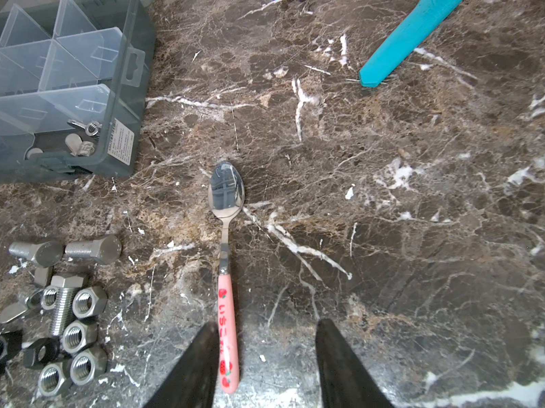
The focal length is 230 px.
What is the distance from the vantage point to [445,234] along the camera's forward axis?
18.9cm

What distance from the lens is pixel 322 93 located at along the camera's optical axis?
0.238 m

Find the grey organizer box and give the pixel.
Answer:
(31, 174)

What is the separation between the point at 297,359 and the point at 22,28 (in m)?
0.448

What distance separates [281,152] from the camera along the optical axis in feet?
0.749

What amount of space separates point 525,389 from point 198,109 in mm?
347

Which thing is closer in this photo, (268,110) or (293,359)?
(293,359)

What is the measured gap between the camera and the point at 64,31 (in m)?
0.244

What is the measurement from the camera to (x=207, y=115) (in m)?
0.252

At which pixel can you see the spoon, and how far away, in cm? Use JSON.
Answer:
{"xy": [225, 204], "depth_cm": 20.1}

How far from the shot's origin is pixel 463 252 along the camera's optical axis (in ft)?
0.604

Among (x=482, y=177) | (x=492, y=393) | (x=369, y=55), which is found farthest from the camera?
(x=369, y=55)

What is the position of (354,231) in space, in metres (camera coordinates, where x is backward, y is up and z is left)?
(-0.200, -0.022, -0.070)

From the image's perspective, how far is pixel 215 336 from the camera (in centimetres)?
8.8

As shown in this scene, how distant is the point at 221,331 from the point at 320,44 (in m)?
0.287

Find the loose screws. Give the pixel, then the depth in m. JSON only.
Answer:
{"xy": [94, 249], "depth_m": 0.205}

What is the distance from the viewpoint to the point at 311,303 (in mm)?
190

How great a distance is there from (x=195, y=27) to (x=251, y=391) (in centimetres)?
37.4

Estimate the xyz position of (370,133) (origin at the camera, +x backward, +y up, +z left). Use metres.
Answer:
(-0.220, 0.063, -0.093)

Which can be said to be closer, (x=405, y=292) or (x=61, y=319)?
(x=405, y=292)
